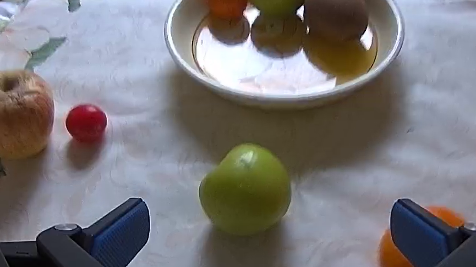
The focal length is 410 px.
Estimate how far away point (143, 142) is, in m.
0.283
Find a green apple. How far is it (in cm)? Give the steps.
Pixel: (245, 189)
Edge pixels: (215, 226), (279, 160)
Size in the image = √((279 - 215)² + (226 - 160)²) = 92 px
Real size ≈ 5.1 cm
Depth = focal length · real size / size in the image = 410 · 5.1 / 92 = 22.7 cm
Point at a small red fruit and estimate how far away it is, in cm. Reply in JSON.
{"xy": [86, 123], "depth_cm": 27.3}
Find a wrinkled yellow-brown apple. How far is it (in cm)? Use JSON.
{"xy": [11, 113], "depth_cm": 24.0}
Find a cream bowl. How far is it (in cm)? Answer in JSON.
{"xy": [391, 43], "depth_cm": 30.5}
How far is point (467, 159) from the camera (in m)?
0.262
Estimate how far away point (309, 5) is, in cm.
33.0
